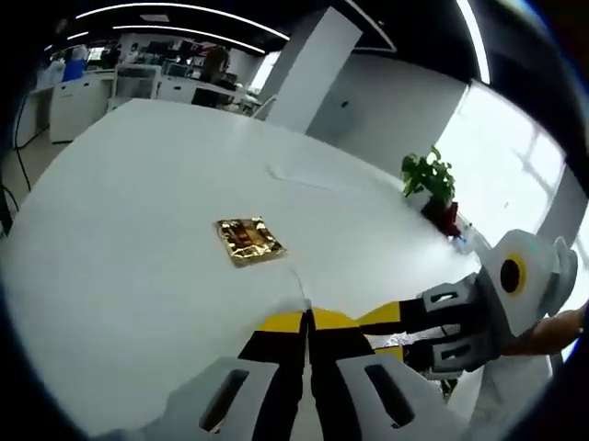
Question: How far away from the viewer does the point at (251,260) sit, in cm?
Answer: 19.0 cm, roughly.

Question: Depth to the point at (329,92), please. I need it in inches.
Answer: Maybe 120.0 in.

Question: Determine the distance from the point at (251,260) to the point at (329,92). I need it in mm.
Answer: It's about 3808 mm.

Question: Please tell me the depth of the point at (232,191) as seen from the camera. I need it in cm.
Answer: It's about 26.8 cm away.

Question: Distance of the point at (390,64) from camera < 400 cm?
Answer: Yes.

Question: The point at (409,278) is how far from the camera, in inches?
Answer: Roughly 11.9 in from the viewpoint.

